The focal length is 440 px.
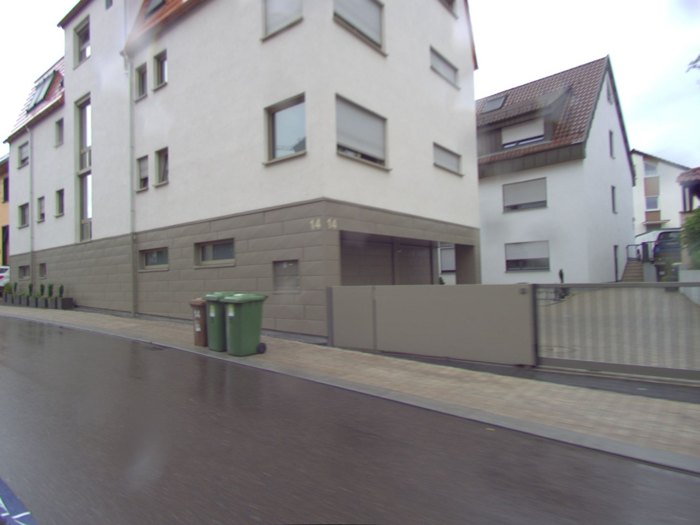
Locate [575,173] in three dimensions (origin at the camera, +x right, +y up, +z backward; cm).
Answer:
(980, 375, -1950)

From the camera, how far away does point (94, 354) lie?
1519cm

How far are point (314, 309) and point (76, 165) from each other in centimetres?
1339

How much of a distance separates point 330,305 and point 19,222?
65.6ft

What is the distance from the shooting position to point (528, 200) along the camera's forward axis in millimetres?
20911

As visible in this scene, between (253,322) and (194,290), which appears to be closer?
(253,322)

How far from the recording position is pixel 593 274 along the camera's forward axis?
19397 millimetres

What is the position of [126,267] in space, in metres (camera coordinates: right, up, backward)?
(-7.28, -0.15, -13.91)

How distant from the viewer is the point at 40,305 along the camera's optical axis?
1718cm

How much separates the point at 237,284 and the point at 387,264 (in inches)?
200

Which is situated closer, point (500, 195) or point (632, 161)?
point (500, 195)

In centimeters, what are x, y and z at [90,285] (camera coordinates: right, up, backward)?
(-943, -82, -1547)

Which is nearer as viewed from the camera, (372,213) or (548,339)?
(548,339)

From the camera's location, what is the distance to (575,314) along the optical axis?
20.4ft

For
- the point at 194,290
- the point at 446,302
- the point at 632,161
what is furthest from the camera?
the point at 632,161

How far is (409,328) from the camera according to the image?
7588mm

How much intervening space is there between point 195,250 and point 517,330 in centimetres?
850

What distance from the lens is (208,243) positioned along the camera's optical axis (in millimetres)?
11233

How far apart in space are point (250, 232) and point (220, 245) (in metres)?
1.40

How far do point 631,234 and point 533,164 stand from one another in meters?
9.10

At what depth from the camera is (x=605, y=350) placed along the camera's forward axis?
310 inches

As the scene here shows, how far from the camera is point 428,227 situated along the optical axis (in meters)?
12.4

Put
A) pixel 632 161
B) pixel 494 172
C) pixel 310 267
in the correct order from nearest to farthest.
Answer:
pixel 310 267 → pixel 494 172 → pixel 632 161
